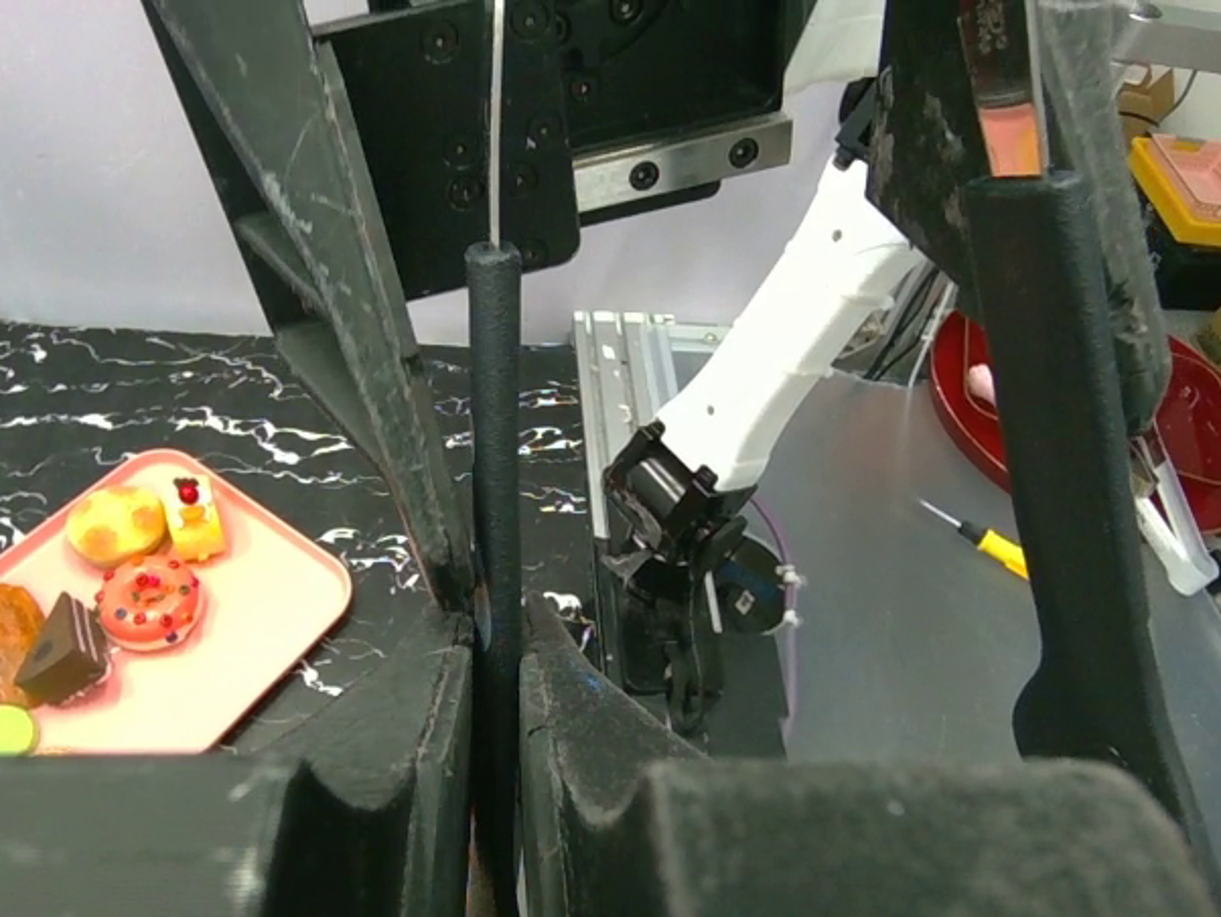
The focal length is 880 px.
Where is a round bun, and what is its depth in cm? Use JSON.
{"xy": [114, 528], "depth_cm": 61.4}
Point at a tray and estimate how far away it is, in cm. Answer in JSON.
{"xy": [173, 698], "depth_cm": 57.7}
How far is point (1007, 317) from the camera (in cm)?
10.3
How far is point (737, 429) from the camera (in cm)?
52.2
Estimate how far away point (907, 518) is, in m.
0.73
